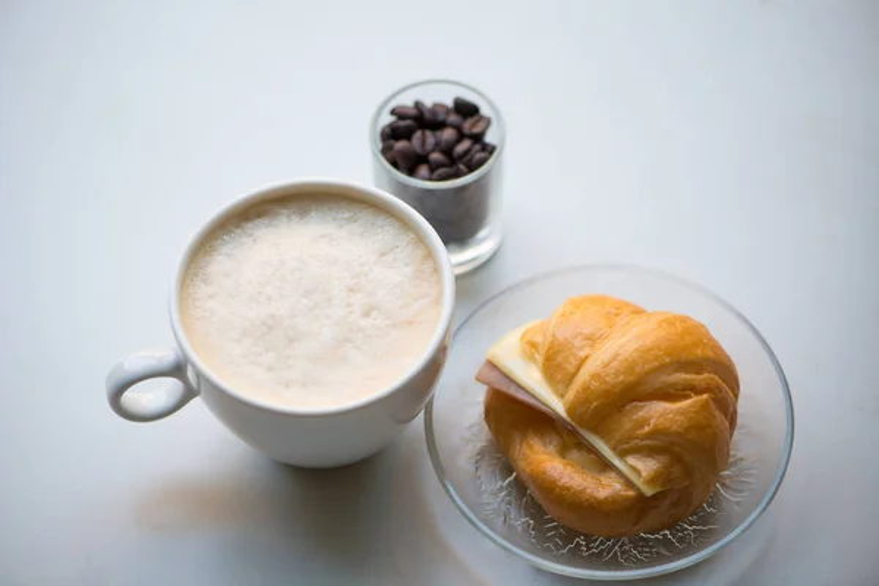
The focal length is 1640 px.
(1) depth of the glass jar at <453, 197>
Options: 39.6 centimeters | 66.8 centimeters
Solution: 66.8 centimeters
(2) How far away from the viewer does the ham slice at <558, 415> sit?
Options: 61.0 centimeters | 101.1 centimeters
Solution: 61.0 centimeters
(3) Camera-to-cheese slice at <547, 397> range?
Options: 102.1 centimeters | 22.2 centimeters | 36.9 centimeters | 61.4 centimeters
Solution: 61.4 centimeters
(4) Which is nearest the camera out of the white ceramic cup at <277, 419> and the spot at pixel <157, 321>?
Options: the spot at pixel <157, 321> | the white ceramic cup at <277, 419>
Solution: the white ceramic cup at <277, 419>
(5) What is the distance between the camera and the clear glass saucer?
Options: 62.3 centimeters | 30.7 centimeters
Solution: 62.3 centimeters
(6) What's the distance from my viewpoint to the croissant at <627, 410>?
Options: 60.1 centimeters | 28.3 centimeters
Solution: 60.1 centimeters
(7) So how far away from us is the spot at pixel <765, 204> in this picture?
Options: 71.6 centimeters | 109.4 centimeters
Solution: 71.6 centimeters
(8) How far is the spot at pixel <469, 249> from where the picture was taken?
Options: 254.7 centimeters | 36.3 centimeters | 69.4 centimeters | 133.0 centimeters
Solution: 69.4 centimeters
